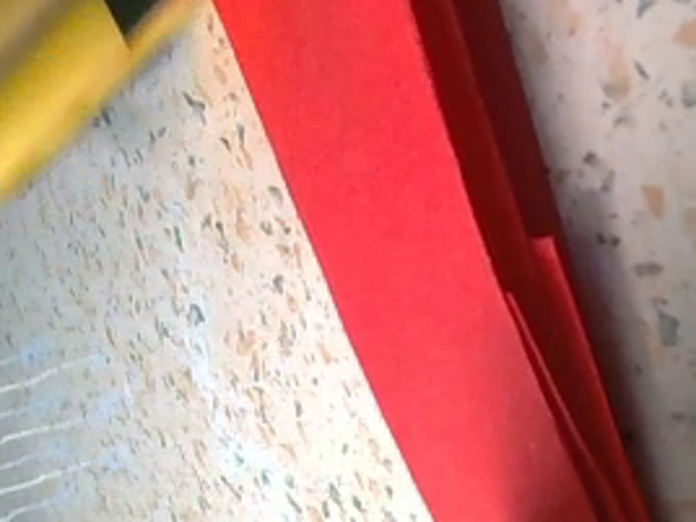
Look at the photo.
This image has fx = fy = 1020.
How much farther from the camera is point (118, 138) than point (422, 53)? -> 88 millimetres
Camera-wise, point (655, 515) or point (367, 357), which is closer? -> point (655, 515)
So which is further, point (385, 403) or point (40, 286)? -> point (40, 286)
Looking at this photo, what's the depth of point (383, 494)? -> 118 millimetres
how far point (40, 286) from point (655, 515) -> 200 millimetres
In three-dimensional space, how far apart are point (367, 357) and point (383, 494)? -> 19 millimetres
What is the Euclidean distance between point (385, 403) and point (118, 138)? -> 81 millimetres
